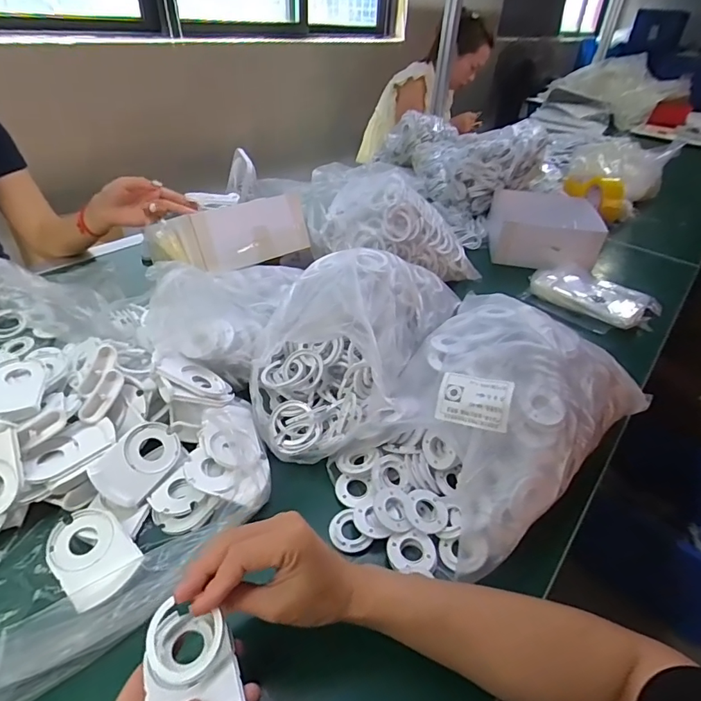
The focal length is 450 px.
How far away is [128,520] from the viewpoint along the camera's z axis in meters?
0.424

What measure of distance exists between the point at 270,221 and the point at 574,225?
2.220 ft

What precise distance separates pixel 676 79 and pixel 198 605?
2.468 metres

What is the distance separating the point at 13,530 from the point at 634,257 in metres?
1.104

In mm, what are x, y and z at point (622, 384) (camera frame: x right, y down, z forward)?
(315, 39, 523)

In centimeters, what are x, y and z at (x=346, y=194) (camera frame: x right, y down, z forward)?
(-0.7, -27.1, 78.6)

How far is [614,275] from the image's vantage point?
1048mm

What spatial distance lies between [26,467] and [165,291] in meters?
0.223

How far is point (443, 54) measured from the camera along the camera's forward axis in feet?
4.605

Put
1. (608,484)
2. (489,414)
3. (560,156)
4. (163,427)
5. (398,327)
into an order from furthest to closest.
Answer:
(560,156)
(608,484)
(398,327)
(163,427)
(489,414)

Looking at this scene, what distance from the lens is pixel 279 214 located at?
0.719m

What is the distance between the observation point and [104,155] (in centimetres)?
193.2

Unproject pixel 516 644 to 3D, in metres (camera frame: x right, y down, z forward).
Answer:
(0.116, 0.206, 0.317)

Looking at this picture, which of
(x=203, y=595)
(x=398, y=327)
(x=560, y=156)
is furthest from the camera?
(x=560, y=156)

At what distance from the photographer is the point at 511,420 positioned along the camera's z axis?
1.441 feet

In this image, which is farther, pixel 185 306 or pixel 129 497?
pixel 185 306

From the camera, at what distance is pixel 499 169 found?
0.986 meters

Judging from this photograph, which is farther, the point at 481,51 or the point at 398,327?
the point at 481,51

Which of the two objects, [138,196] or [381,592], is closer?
[381,592]

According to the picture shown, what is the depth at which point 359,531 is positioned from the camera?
1.418 ft

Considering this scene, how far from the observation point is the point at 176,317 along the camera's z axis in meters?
0.526

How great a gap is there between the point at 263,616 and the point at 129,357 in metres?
0.342

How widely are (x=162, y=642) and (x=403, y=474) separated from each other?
10.08 inches
